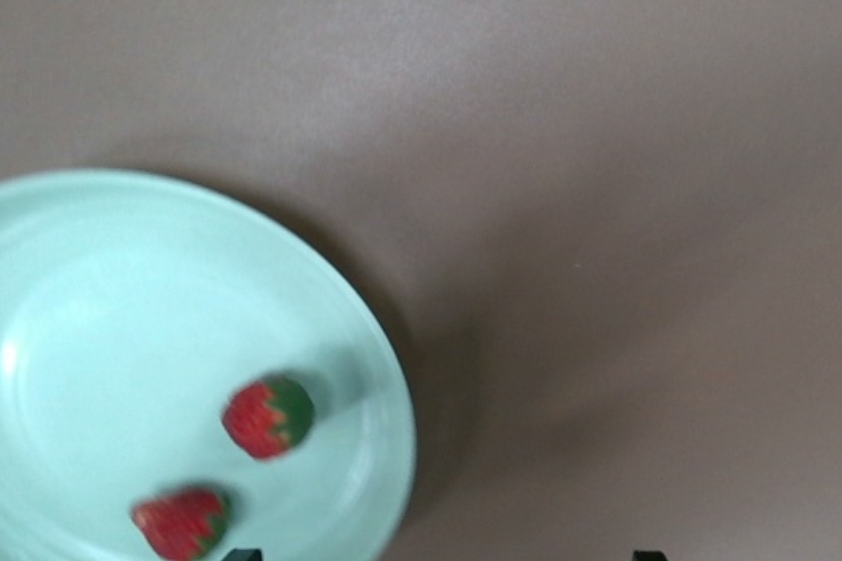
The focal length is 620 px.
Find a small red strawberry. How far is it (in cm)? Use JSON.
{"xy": [268, 417], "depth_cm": 22.8}
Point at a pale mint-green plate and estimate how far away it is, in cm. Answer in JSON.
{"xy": [133, 294], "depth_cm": 23.3}
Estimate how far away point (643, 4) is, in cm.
22.0
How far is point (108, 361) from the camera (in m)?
0.241
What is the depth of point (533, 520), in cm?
28.5
